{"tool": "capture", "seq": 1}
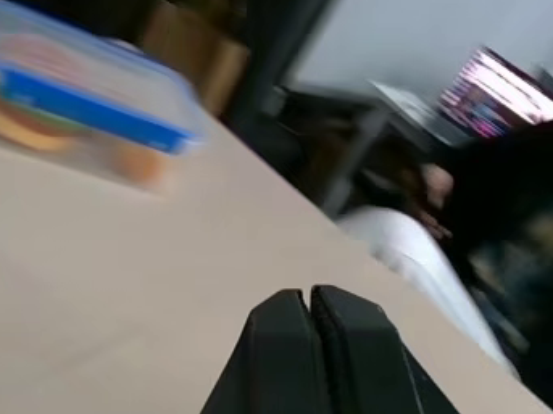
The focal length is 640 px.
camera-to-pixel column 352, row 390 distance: 0.067 m.
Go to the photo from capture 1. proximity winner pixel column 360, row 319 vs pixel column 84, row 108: Pixel column 360, row 319.
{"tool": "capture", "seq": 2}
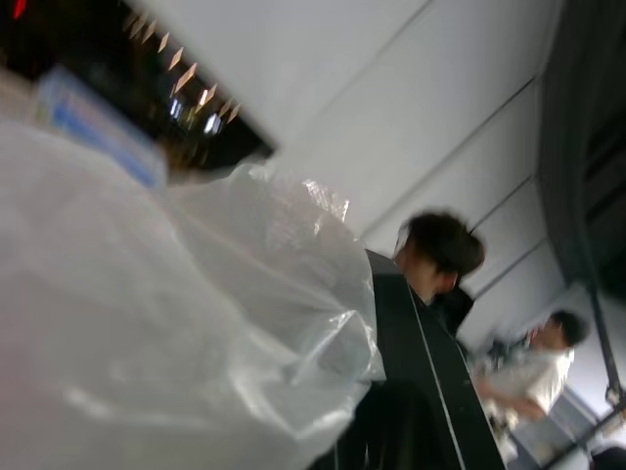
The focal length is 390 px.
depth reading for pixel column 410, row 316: 0.067 m.
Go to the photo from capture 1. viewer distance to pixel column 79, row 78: 0.521 m.
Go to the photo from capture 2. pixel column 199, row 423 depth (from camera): 0.060 m.
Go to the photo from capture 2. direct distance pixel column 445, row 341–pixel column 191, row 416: 0.042 m.
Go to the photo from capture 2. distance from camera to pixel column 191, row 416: 0.060 m.
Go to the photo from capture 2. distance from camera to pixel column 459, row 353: 0.062 m.
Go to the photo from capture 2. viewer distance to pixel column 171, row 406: 0.060 m.
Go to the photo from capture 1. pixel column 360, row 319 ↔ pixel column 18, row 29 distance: 0.527 m.
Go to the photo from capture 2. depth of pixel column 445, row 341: 0.064 m.
